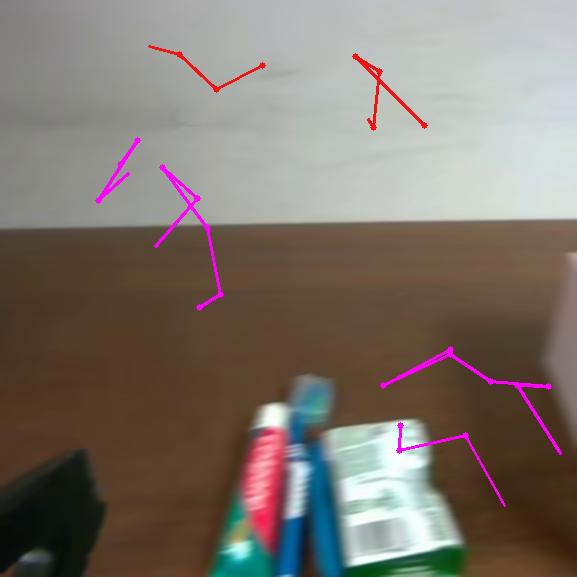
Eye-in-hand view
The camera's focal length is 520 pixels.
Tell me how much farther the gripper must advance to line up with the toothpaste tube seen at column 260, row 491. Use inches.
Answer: 5.0 in.
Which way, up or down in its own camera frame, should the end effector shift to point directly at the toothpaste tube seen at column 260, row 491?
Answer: Down.
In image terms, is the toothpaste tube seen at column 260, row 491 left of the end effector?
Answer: Yes.
